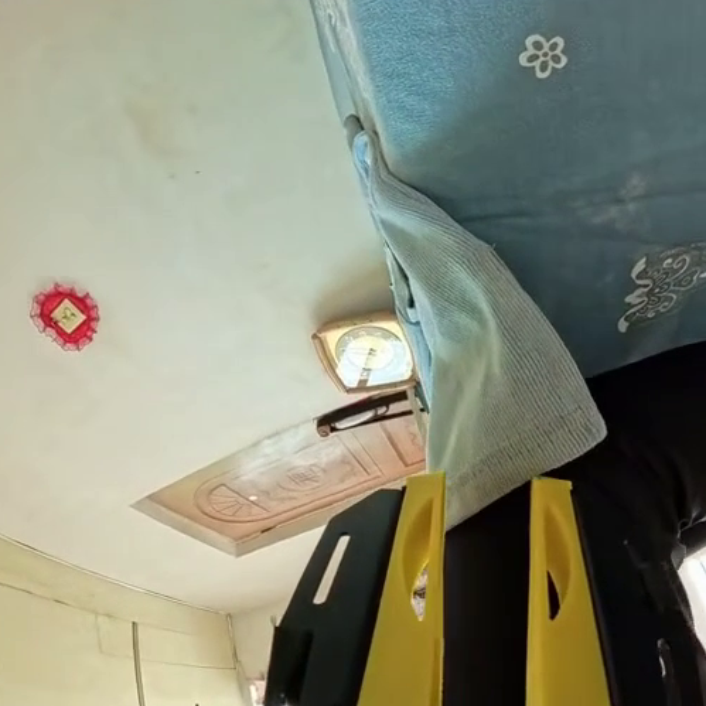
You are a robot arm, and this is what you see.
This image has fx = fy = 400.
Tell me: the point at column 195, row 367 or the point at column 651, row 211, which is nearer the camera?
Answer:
the point at column 651, row 211
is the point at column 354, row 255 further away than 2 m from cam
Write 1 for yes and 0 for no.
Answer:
0
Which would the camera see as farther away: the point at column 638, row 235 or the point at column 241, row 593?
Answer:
the point at column 241, row 593
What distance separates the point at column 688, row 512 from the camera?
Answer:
0.16 m
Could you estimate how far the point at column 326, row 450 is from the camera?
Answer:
2.33 m
